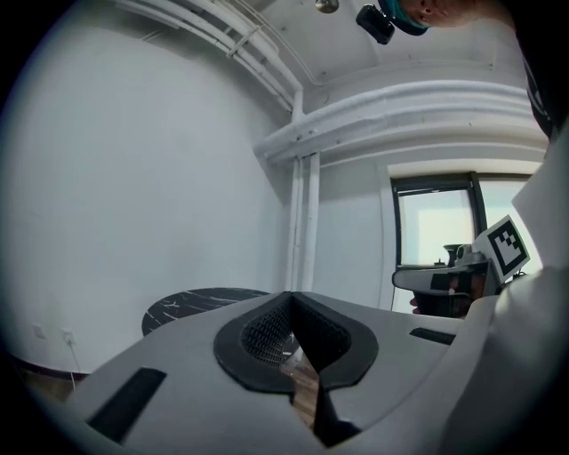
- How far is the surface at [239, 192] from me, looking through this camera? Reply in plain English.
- It's about 1076 millimetres away.
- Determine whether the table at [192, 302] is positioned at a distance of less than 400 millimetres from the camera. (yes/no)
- no
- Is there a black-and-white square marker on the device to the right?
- Yes, the device on the right carries a black-and-white square marker.
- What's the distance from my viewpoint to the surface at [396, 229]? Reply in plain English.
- Somewhere near 845 millimetres.
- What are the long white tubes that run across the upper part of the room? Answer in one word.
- Pipes
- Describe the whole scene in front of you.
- You are in a room with plain pale walls and white pipes running along the wall and ceiling. A dark, veined surface with a rounded edge sits beyond the grey and black gripper in the foreground. On the right, a second grey device with a black-and-white square marker is in front of a dark-framed window or glass door.
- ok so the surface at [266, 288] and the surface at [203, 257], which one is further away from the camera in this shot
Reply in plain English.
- Looks like the surface at [266, 288].
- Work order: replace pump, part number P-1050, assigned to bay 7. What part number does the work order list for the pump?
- The work order lists part number P-1050 for the pump.
